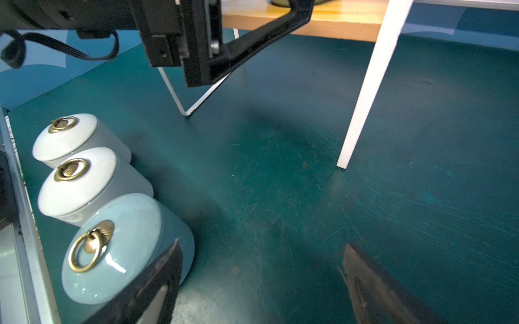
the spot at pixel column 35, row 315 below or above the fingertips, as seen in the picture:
below
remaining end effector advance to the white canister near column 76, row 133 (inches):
5.9
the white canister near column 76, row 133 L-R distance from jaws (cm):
left 23.1
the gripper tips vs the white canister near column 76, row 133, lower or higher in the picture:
lower
